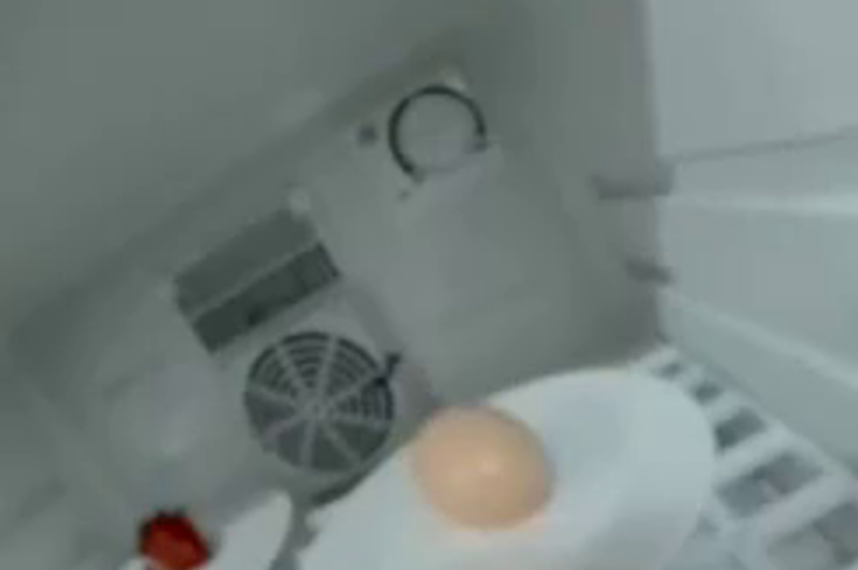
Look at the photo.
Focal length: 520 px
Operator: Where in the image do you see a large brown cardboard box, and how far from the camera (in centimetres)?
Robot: I'd need a view that shows the large brown cardboard box, and this one doesn't.
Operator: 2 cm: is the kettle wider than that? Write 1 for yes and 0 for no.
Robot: There isn't a kettle in this view.
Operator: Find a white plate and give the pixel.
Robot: (548,515)
